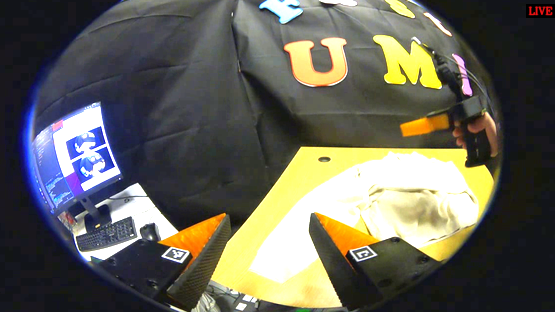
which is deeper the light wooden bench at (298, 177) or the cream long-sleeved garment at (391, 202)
The light wooden bench
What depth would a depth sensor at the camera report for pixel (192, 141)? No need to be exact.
621 millimeters
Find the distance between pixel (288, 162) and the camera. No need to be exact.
919 millimeters
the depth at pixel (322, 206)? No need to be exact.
358 millimeters
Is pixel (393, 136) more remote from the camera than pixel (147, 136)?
Yes
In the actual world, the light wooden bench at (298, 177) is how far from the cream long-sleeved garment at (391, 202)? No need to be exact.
312 millimeters
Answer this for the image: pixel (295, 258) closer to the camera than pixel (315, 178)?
Yes
